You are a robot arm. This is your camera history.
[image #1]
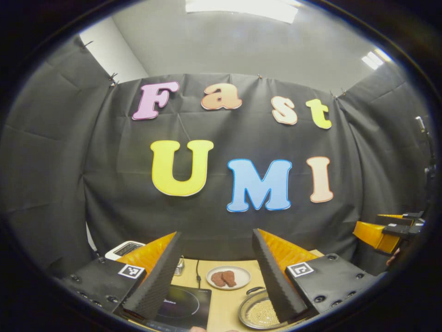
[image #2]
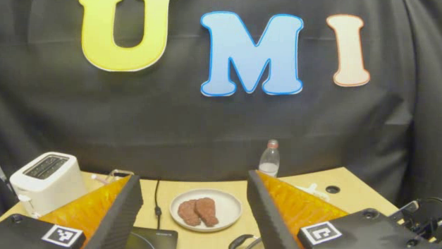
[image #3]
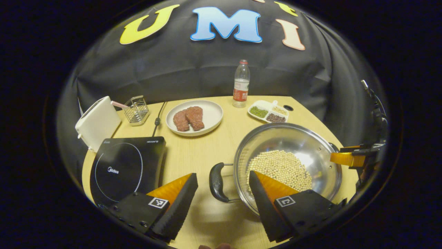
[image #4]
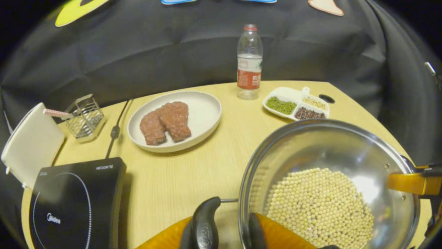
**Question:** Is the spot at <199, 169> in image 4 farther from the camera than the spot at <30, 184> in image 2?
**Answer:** No

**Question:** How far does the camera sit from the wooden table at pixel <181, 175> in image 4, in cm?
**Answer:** 23.1 cm

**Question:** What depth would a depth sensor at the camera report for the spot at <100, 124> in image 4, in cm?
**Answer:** 34.7 cm

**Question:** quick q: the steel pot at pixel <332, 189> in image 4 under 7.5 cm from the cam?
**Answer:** No

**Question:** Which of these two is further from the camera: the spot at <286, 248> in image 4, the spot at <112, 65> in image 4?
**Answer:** The spot at <112, 65> in image 4

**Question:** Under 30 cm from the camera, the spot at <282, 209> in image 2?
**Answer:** Yes

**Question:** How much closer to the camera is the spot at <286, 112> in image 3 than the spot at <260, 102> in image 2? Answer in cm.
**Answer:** 30.8 cm

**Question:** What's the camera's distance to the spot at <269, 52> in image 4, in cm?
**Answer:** 44.6 cm

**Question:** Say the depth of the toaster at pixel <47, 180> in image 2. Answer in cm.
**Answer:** 41.2 cm

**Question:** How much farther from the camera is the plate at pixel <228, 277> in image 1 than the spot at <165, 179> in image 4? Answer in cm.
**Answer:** 25.5 cm

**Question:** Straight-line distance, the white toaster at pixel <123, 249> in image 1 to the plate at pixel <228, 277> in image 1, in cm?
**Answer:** 48.5 cm

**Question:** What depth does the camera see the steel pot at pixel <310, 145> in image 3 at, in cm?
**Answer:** 22.0 cm

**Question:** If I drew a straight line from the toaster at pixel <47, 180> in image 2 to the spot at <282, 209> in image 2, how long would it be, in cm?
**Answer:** 54.4 cm

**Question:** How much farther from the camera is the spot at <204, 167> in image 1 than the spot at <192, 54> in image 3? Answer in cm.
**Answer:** 32.5 cm

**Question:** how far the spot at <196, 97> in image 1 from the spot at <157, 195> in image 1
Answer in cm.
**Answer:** 70.1 cm

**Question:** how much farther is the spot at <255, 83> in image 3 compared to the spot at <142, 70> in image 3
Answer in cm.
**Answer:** 16.2 cm

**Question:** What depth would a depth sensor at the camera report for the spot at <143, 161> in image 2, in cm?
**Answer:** 71.5 cm

